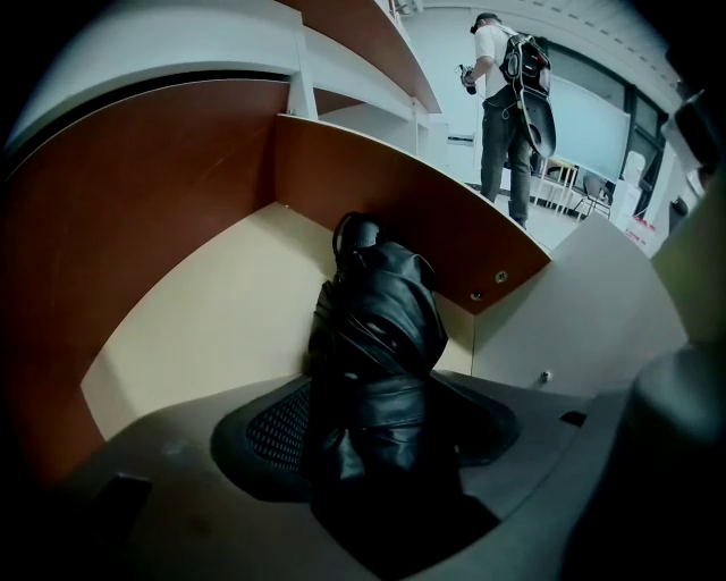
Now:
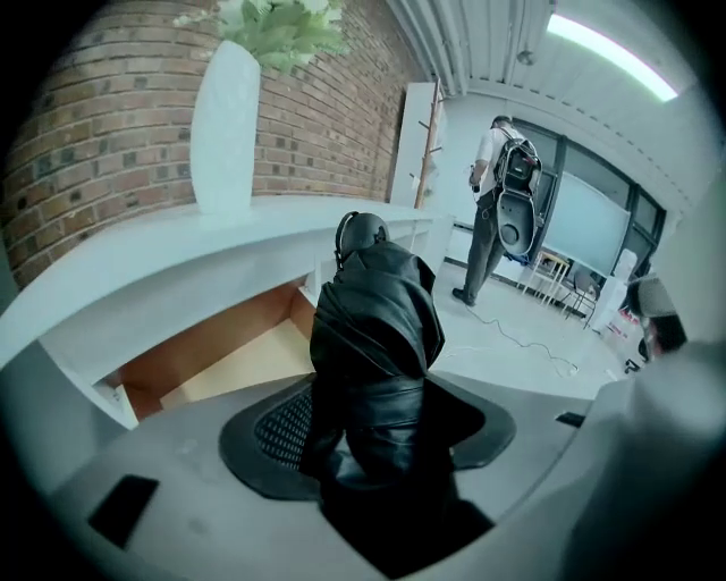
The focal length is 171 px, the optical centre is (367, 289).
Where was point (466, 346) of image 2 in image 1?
hidden
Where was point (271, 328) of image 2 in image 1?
[247, 215]
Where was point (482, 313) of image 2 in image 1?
hidden
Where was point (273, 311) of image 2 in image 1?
[241, 171]
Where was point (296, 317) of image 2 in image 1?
[284, 182]
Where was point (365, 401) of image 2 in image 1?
on the gripper
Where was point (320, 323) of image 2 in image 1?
on the gripper
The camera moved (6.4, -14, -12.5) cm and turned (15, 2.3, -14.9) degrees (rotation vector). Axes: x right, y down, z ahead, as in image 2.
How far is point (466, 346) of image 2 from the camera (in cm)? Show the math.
Same point in image 1: hidden, so can't triangulate
Estimated depth ~ 105.6 cm
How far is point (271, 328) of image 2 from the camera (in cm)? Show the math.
Same point in image 1: (247, 215)
Lens distortion: too large to triangulate
Estimated depth ~ 28.9 cm
